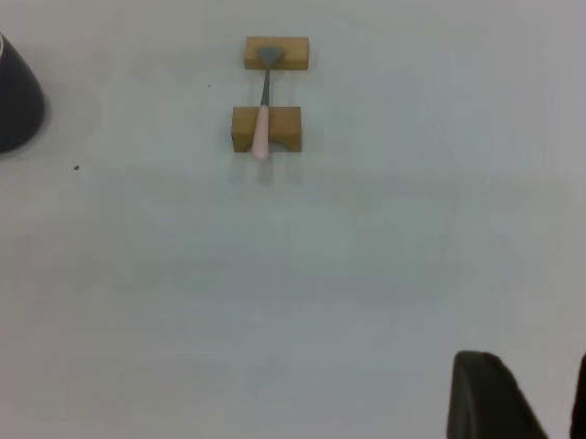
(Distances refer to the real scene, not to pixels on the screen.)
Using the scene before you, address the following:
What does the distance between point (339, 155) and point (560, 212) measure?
19.1 centimetres

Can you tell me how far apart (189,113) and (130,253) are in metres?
0.151

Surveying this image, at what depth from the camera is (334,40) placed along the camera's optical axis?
633mm

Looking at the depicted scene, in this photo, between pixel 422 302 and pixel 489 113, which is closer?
pixel 422 302

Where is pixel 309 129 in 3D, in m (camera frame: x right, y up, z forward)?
(0.015, 0.082, 0.579)

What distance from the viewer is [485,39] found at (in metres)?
0.628

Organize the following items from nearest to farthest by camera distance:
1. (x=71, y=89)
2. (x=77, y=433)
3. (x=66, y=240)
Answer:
(x=77, y=433) → (x=66, y=240) → (x=71, y=89)

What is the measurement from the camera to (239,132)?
541 millimetres

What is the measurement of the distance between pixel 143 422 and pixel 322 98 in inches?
12.87

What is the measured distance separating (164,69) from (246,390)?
0.329m

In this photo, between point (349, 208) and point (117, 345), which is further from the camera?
point (349, 208)

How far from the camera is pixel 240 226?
53.1 cm

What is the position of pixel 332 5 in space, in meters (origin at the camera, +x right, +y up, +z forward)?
(0.041, 0.222, 0.657)

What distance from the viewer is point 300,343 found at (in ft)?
1.570

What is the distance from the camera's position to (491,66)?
61.1 cm

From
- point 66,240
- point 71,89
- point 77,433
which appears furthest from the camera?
point 71,89

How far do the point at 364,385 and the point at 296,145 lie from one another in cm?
21.5

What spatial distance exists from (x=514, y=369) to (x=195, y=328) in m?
0.239

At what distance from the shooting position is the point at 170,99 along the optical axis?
601 mm

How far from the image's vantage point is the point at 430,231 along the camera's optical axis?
1.718 ft

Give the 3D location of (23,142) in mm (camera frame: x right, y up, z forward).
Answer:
(-246, 70, 577)

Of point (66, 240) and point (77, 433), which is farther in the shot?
point (66, 240)

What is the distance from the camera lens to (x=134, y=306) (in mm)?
496
